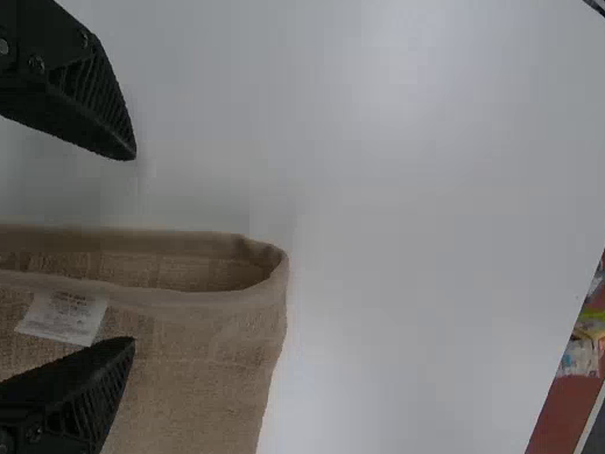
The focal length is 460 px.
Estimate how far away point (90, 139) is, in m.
0.159
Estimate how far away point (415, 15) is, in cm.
25.8
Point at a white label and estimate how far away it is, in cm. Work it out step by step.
Position in the image: (63, 316)
Endpoints: (56, 339), (66, 293)
Size in pixels = √((66 - 56)² + (339 - 293)²) = 47 px
Physical size ≈ 2.0 cm
Distance = focal length · physical size / size in pixels = 460 · 2.0 / 47 = 19.6 cm
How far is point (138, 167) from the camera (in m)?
0.210
